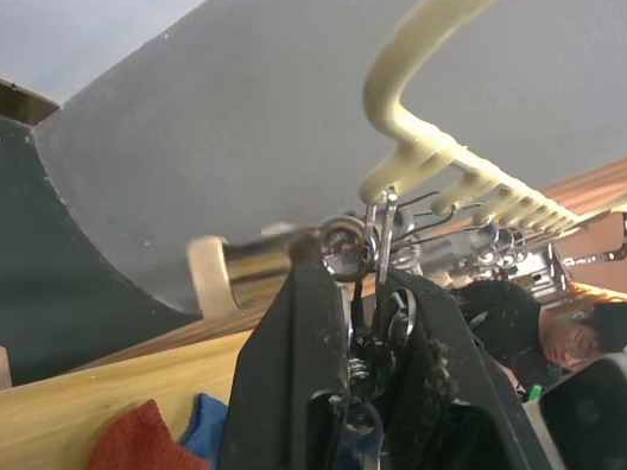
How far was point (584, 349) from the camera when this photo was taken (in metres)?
0.94

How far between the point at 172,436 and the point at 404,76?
326mm

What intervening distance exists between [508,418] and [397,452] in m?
0.02

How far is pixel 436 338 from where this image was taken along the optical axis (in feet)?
0.23

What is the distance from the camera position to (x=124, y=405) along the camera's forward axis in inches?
12.22

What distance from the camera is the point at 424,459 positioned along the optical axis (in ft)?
0.22

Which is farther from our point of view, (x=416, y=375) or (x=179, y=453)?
(x=179, y=453)

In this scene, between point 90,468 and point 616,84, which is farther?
point 616,84

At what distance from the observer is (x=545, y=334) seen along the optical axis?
99.6 cm

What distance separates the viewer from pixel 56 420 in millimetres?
268

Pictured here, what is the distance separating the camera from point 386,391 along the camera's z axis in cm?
7.9

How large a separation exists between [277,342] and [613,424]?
11.9 centimetres

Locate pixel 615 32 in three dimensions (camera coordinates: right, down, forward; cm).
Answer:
(36.2, -24.3, 55.8)

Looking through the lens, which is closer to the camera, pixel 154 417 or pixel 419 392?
pixel 419 392

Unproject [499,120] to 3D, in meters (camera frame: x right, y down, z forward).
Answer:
(0.250, -0.154, 0.630)

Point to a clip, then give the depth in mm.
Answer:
(366, 325), 90 mm

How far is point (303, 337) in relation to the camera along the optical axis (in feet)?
0.23

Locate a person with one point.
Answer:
(580, 330)

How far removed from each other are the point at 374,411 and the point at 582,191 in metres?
0.46
